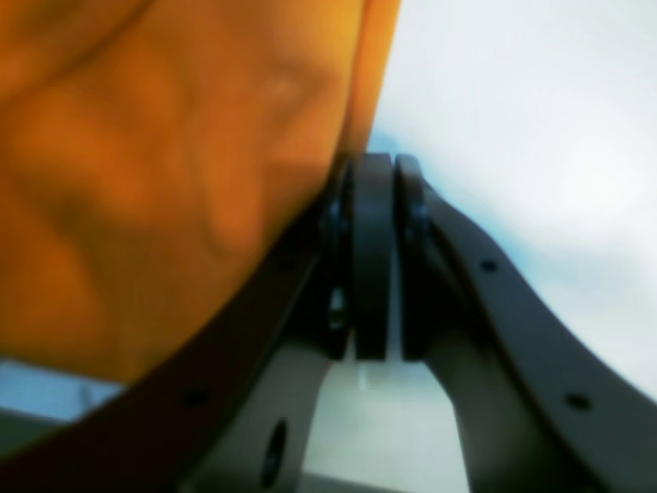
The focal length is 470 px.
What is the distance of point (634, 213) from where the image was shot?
0.105m

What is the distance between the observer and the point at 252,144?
0.118 meters

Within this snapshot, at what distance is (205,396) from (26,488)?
0.019 meters

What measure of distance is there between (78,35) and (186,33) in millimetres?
26

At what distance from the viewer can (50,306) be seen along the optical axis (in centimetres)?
14.2

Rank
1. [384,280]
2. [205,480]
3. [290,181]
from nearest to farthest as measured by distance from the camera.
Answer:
[205,480] → [384,280] → [290,181]

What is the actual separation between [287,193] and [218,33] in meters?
0.040

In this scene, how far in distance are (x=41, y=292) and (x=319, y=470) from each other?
0.095 m

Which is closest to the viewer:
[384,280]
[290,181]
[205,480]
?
[205,480]

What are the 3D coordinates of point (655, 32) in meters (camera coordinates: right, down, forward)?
(0.070, -0.046, 0.091)

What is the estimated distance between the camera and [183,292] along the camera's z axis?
0.133 metres

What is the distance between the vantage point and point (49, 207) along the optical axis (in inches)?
5.19

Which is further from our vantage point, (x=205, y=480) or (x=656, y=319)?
(x=656, y=319)

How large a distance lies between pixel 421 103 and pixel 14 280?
0.396 feet

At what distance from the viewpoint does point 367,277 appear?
9.0 centimetres

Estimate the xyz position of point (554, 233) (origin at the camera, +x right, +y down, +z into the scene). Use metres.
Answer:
(0.056, -0.003, 0.112)

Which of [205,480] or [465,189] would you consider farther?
[465,189]

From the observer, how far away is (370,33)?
0.106 metres

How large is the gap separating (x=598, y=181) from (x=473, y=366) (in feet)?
0.202

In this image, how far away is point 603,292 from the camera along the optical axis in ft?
0.373

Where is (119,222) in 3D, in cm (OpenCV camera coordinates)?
(-5.4, -0.6, 13.0)

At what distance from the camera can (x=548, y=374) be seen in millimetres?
58

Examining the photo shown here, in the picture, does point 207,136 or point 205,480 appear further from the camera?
point 207,136
